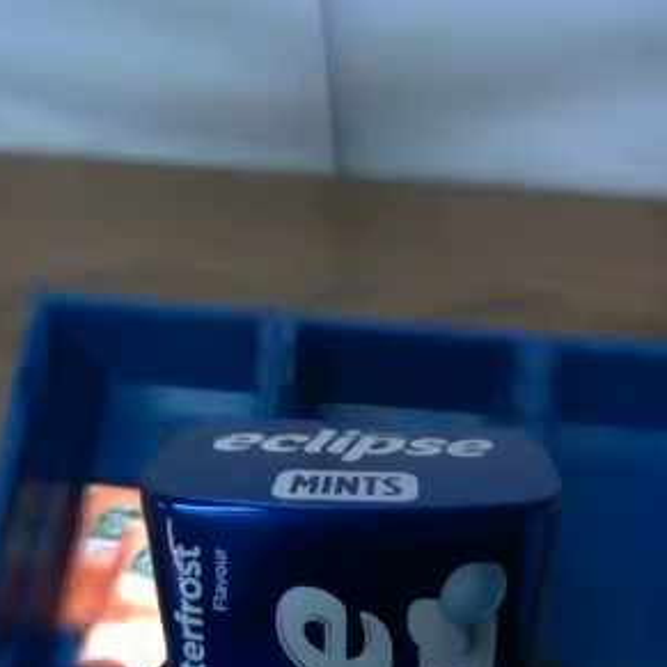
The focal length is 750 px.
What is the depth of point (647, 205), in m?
0.411
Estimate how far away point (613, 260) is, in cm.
40.0
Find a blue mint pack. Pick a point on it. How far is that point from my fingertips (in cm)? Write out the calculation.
Where the fingertips would meet: at (376, 650), depth ≈ 9.9 cm
Blue mint pack: at (349, 539), depth ≈ 6.0 cm
Forward = object depth − fingertip depth = 6.0 − 9.9 = -3.9 cm
Right of the fingertips ≈ -0.2 cm
Down from the fingertips ≈ -2.1 cm
Total distance = √(forward² + right² + down²) = √((-3.9)² + (-0.2)² + (-2.1)²) = 4.4 cm
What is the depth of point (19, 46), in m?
0.334
